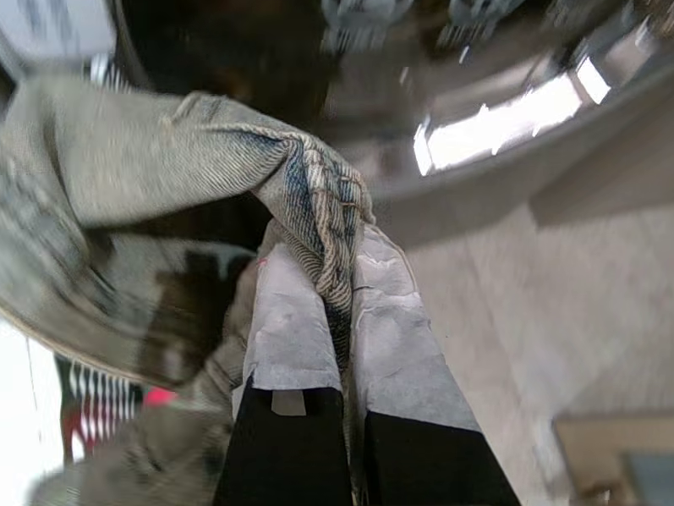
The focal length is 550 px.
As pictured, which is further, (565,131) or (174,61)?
(565,131)

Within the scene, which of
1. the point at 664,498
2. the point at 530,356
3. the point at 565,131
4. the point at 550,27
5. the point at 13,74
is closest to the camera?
the point at 13,74

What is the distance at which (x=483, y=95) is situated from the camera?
0.474m

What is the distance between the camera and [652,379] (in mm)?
939

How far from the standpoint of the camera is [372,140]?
0.488 metres

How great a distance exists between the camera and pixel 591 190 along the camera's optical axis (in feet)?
2.679

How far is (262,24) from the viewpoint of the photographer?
1.002 feet

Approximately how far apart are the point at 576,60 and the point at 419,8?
0.203 metres

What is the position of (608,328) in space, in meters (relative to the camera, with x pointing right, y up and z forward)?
(0.452, -0.128, 0.952)

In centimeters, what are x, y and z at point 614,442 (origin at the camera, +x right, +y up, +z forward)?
(36.3, -25.1, 74.4)

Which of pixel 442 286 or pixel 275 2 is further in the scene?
pixel 442 286

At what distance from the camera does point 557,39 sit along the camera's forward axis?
423mm

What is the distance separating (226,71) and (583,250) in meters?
0.834

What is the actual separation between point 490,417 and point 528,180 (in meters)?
0.373

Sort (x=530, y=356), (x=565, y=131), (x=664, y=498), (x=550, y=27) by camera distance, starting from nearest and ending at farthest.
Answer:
(x=550, y=27), (x=565, y=131), (x=664, y=498), (x=530, y=356)

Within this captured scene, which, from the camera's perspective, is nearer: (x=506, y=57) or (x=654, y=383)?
(x=506, y=57)

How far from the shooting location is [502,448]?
0.839 metres

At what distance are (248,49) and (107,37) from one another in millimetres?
85

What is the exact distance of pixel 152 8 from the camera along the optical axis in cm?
26.2

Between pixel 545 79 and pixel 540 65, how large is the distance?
27 mm

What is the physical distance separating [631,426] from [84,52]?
0.736 m

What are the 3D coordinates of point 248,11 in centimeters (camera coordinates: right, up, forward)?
(-4.8, 13.0, 29.2)

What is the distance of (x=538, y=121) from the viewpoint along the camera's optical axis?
1.625 feet
